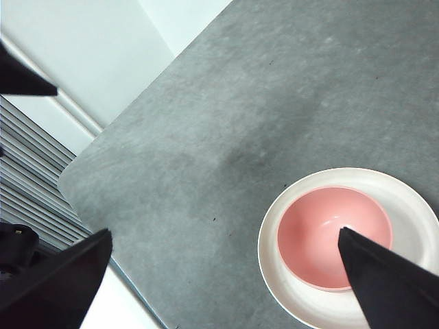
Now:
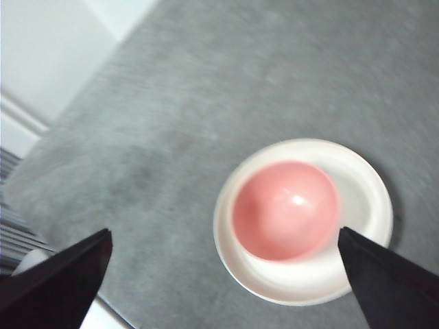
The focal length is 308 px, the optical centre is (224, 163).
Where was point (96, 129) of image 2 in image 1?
[149, 134]
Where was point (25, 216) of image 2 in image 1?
[76, 207]
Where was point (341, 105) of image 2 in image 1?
[398, 137]
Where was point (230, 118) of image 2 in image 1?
[280, 137]
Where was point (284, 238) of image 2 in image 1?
[327, 264]
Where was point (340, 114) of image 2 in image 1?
[396, 145]
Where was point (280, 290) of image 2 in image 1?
[320, 316]
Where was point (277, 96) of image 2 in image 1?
[330, 121]
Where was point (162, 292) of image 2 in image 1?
[199, 299]
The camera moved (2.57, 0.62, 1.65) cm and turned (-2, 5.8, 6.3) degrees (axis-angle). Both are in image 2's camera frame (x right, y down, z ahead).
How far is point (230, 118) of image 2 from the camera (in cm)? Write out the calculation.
Same point in image 1: (280, 137)
Lens distortion: small
Corrected for the turn = (280, 137) rotated by (2, -5.8, -6.3) degrees = (245, 122)
Shift in x = 245 − 230 = 15 px
Pixels from centre = 245 − 224 = 21 px
Depth = (focal length × move right − pixels from centre × move ahead) / shift = (308 × 2.57 − 21 × 1.65) / 15 = (791.56 − 34.65) / 15 = 756.91 / 15 = 50.5 cm
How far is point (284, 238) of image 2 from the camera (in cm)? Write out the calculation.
Same point in image 1: (327, 264)
Lens distortion: small
Corrected for the turn = (327, 264) rotated by (2, -5.8, -6.3) degrees = (302, 240)
Shift in x = 302 − 284 = 18 px
Pixels from centre = 302 − 224 = 78 px
Depth = (focal length × move right − pixels from centre × move ahead) / shift = (308 × 2.57 − 78 × 1.65) / 18 = (791.56 − 128.7) / 18 = 662.86 / 18 = 36.8 cm
